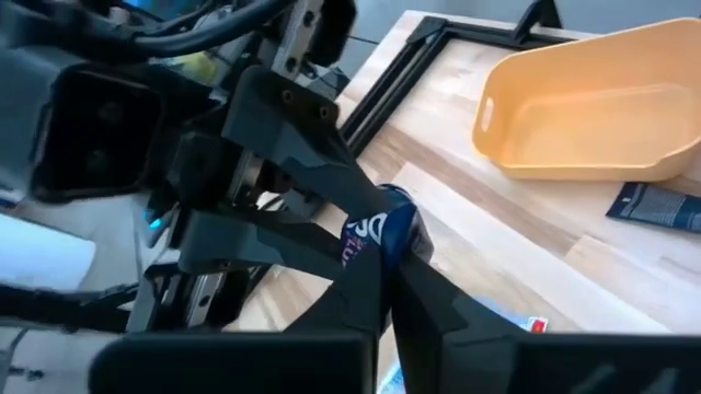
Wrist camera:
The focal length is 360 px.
> Guess how far point x=194, y=171 is from the lens. Give it in millimetres. No need to be exact. Digits only.
151
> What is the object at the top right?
It is a yellow-orange plastic tub.
> Is the navy packet at x=658, y=205 more remote from the camera than the yellow tub at x=592, y=104? Answer yes or no.
no
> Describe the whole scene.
Black robot grippers hold a dark blue item with white lettering above a light wooden table. A yellow-orange tub sits on the table with a dark navy packet beside it. Dark robot parts and cables fill the left side.
> depth of point x=401, y=57
Give it in millimetres. No need to be exact. Digits only.
679
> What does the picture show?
It shows black robot grippers holding a dark blue printed item over a wooden table with a yellow-orange tub on it.
> Who's closer to the camera, point x=199, y=230 or point x=124, y=67?
point x=124, y=67
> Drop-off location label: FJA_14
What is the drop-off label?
FJA_14
